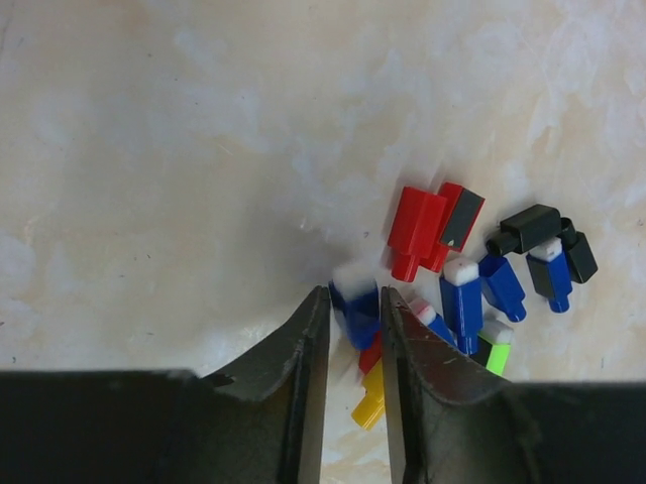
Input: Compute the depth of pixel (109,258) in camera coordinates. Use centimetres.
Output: I'd say 13.0 cm.
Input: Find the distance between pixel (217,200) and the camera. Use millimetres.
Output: 137 mm.
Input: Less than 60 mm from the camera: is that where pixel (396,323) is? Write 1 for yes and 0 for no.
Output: 0
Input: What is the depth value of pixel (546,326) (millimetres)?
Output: Roughly 211 mm from the viewpoint.
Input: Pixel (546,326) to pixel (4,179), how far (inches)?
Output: About 8.8 in.
